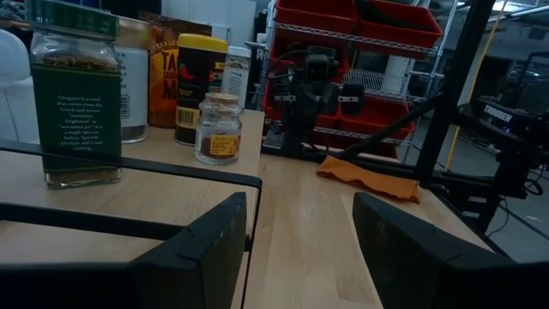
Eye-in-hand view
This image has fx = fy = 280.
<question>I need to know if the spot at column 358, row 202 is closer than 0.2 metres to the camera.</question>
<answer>yes</answer>
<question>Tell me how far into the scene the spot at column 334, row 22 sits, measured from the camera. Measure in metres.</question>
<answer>approx. 1.873 metres</answer>
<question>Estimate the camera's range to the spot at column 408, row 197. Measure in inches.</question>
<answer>approx. 23.7 inches</answer>
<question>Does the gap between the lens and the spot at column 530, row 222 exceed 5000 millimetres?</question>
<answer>no</answer>
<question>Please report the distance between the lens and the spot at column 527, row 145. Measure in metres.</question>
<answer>approx. 0.688 metres</answer>
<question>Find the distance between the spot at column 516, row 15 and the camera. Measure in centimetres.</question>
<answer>approx. 446.3 centimetres</answer>
